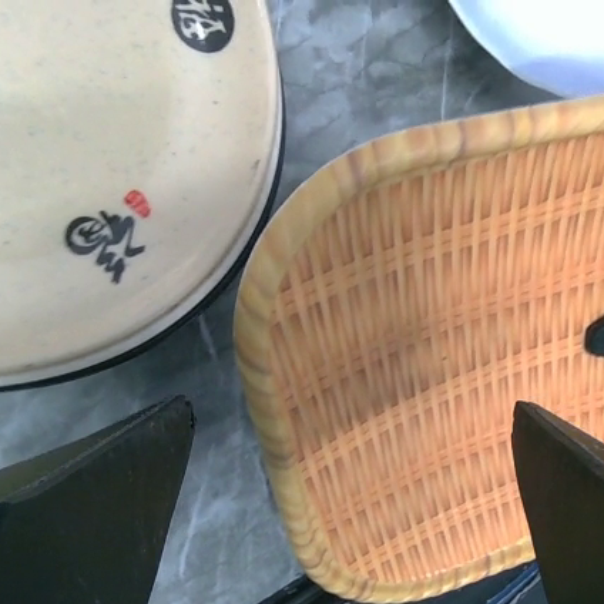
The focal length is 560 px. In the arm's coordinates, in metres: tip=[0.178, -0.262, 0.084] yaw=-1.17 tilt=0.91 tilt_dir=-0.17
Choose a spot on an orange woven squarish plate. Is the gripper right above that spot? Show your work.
Orange woven squarish plate: pixel (426, 284)
Where the gripper would land: (297, 388)
Gap right in the picture ≈ 0.041 m
Gap up in the picture ≈ 0.033 m
Picture right, in the arm's axes = (cos(yaw), sin(yaw)) = (cos(-1.17), sin(-1.17)) = (0.390, -0.921)
Picture up, in the arm's axes = (-sin(yaw), cos(yaw)) = (0.921, 0.390)
Move = gap right × picture right + gap up × picture up = 0.041 × (0.390, -0.921) + 0.033 × (0.921, 0.390) = (0.046, -0.025) m
New position = tip + move = (0.178, -0.262) + (0.046, -0.025) = (0.224, -0.287) m
Length of the move = √(0.046² + (-0.025)²) = 0.052 m
Lined up (within 0.02 m)? 0.052 ≥ 0.02, so no
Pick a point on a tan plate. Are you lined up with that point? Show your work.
Tan plate: pixel (100, 141)
Where the gripper would land: (297, 388)
Gap right in the picture ≈ -0.050 m
Gap up in the picture ≈ 0.071 m
Picture right, in the arm's axes = (cos(yaw), sin(yaw)) = (cos(-1.17), sin(-1.17)) = (0.390, -0.921)
Picture up, in the arm's axes = (-sin(yaw), cos(yaw)) = (0.921, 0.390)
Move = gap right × picture right + gap up × picture up = -0.050 × (0.390, -0.921) + 0.071 × (0.921, 0.390) = (0.046, 0.074) m
New position = tip + move = (0.178, -0.262) + (0.046, 0.074) = (0.224, -0.188) m
Length of the move = √(0.046² + 0.074²) = 0.087 m
Lined up (within 0.02 m)? 0.087 ≥ 0.02, so no
